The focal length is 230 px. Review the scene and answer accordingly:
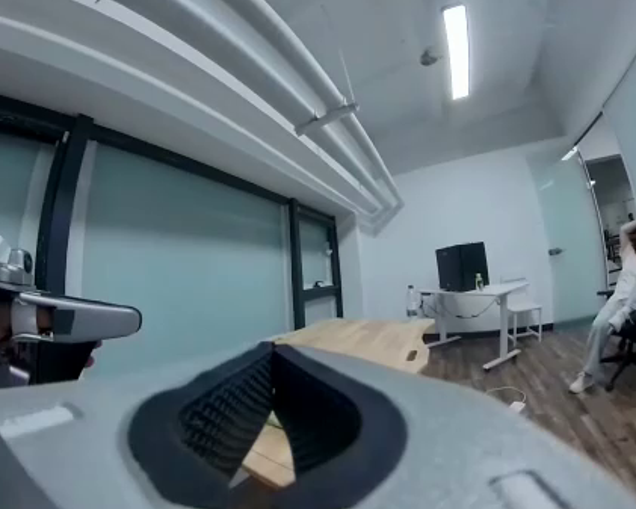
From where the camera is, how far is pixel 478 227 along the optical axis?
3076 mm

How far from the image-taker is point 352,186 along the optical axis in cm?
259.2

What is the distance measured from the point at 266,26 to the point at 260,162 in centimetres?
79.3

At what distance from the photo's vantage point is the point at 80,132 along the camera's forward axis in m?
0.568

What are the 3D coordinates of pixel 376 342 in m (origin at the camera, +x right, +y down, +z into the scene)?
(0.291, 0.421, 1.094)

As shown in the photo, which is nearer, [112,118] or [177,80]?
[112,118]

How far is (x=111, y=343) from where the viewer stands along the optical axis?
75.5cm

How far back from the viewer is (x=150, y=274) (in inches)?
38.08

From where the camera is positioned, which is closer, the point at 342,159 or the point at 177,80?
the point at 177,80

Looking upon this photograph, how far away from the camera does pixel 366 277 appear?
297.0cm

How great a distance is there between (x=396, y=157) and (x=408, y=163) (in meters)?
0.237

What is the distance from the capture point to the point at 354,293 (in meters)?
2.797

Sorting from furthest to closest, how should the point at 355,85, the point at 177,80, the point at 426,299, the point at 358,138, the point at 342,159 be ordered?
the point at 426,299 → the point at 355,85 → the point at 342,159 → the point at 358,138 → the point at 177,80

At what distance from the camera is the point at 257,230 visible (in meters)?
1.749

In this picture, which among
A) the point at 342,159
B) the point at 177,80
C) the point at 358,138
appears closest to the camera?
the point at 177,80

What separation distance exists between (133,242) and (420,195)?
371.3cm

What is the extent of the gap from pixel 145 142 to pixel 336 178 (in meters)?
1.797

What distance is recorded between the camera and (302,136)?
1603mm

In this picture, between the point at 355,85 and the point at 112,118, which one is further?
the point at 355,85

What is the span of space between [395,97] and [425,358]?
3.410 metres

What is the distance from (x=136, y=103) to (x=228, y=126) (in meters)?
0.518

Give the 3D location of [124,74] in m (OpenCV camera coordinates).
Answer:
(-0.739, -0.719, 0.537)

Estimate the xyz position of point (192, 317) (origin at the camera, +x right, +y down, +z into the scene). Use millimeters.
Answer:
(-705, 382, 1170)
